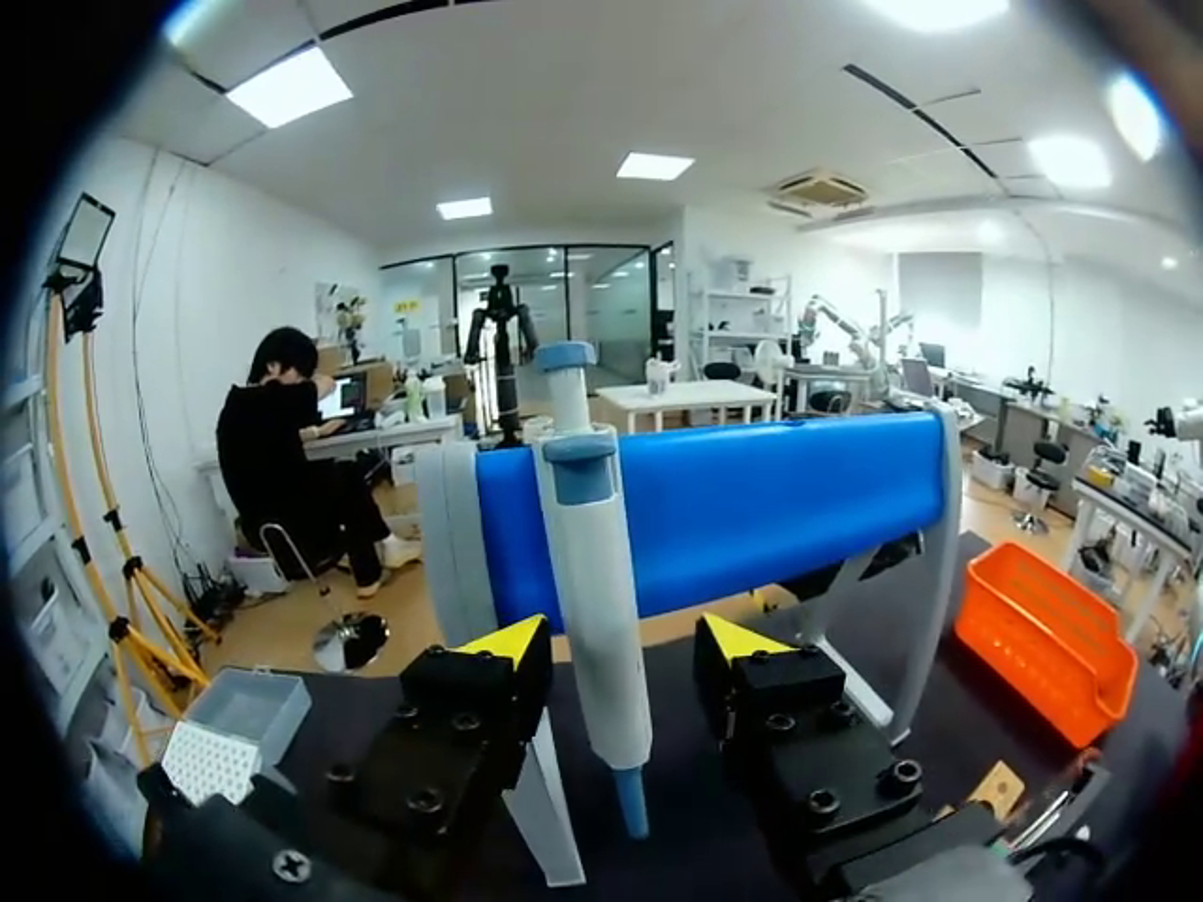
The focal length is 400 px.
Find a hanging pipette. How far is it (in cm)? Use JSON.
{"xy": [587, 564], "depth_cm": 10.7}
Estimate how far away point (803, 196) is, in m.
3.074
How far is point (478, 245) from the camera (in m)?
4.736
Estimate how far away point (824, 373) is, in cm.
280.2
